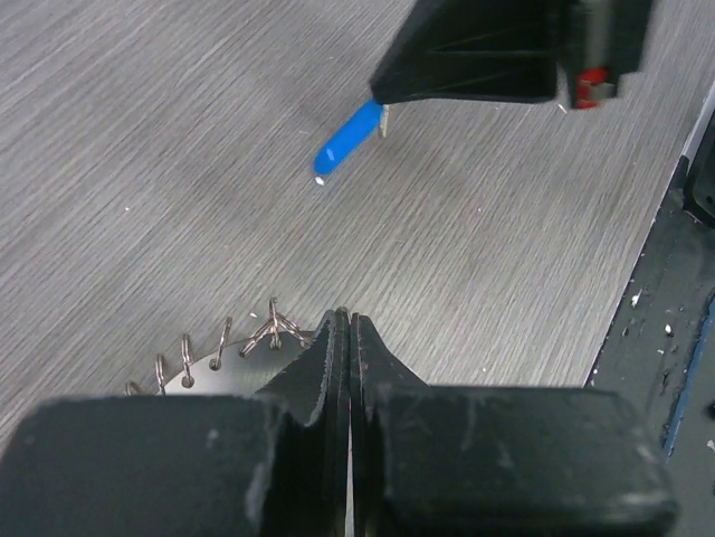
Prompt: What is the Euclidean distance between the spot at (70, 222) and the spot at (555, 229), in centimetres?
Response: About 26.5 cm, straight-line.

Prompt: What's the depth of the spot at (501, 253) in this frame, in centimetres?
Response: Close to 25.7 cm.

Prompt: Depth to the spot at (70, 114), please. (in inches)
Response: I'd say 8.3 in.

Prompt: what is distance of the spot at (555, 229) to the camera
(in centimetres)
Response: It's 27.3 cm away.

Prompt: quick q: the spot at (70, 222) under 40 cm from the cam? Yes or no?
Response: yes

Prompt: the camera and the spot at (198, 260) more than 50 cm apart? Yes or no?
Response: no

